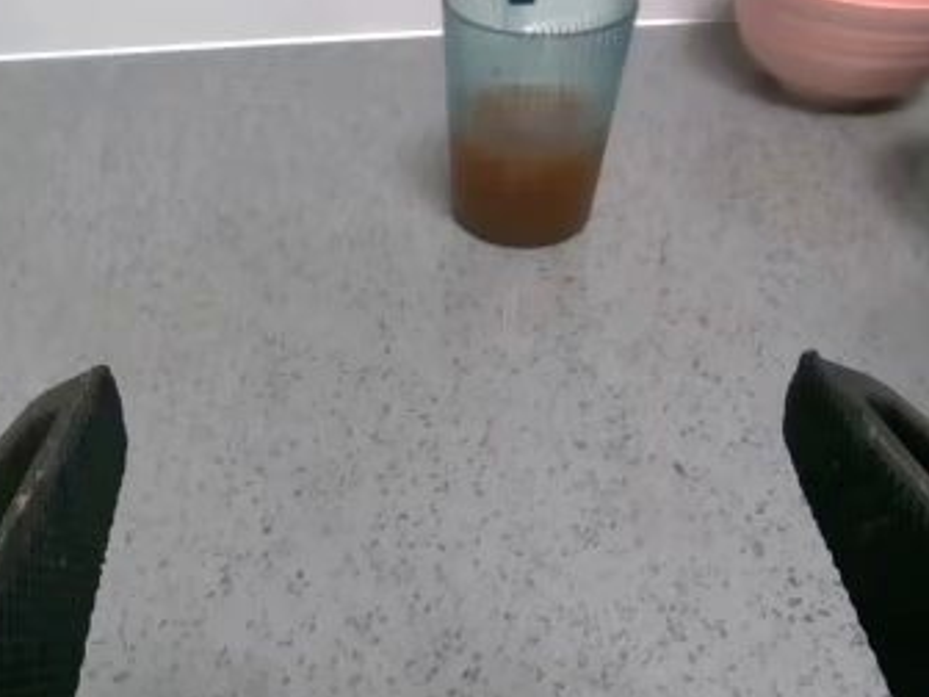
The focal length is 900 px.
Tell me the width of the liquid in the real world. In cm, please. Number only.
6.8
